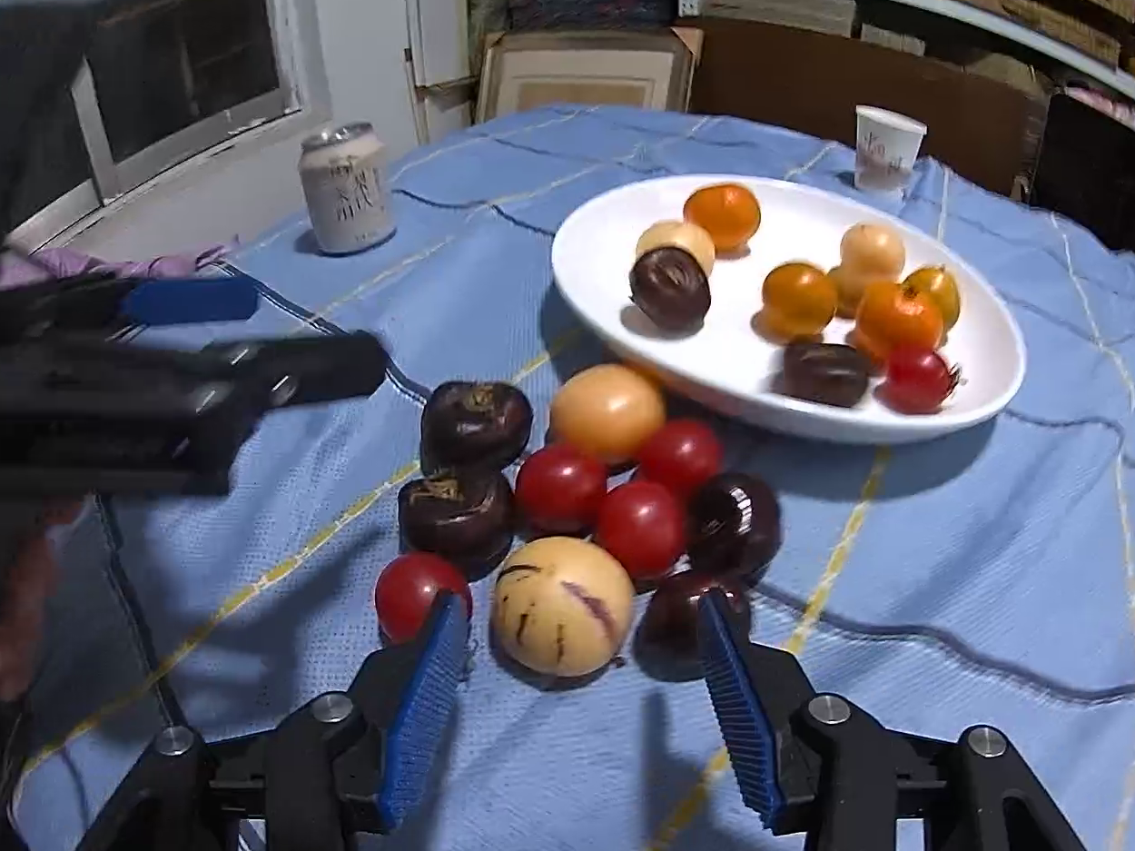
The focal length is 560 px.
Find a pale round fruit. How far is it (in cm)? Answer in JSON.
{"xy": [562, 597], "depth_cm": 14.1}
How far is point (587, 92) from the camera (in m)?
1.257
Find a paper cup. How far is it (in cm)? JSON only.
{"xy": [890, 142], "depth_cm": 40.1}
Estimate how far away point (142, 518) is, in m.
0.195
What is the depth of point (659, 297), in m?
0.247
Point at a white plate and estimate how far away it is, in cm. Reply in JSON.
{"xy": [981, 334], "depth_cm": 24.6}
